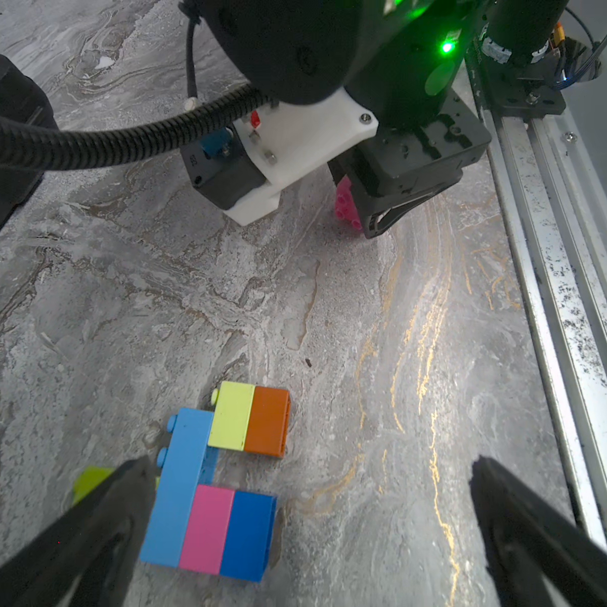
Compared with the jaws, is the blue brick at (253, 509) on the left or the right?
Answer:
left
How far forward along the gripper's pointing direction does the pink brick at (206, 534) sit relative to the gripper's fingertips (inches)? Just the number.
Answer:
1.2
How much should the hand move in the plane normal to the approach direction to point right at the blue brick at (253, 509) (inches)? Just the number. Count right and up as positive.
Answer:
[-1.1, -2.9]
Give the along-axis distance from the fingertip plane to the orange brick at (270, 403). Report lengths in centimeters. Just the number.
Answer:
7.5
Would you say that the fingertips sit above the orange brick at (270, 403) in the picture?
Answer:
no
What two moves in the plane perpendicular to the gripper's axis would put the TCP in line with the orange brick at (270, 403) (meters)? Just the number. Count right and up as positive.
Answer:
[-0.023, -0.047]
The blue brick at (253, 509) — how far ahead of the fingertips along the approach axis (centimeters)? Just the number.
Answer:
3.8
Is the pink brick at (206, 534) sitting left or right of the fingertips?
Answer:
left
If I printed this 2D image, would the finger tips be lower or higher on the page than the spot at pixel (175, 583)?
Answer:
higher
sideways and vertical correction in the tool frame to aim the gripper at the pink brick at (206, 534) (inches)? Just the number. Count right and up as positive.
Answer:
[-1.9, -3.1]
